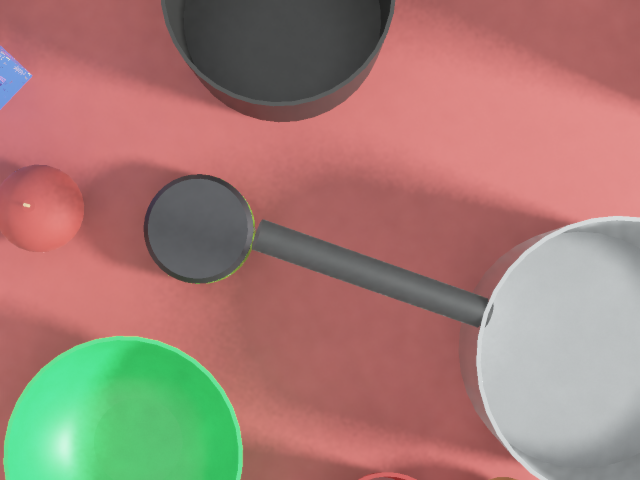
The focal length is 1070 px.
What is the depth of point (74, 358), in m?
0.801
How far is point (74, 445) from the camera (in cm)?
84.0
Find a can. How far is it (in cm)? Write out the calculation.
Location: (199, 229)
Opposite edges: (199, 174), (199, 283)
Size in the image = 283 - 174 = 109 px
True size: about 8.4 cm
Depth = focal length * true size / size in the image = 1070 * 8.4 / 109 = 82.5 cm
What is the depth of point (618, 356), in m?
0.849
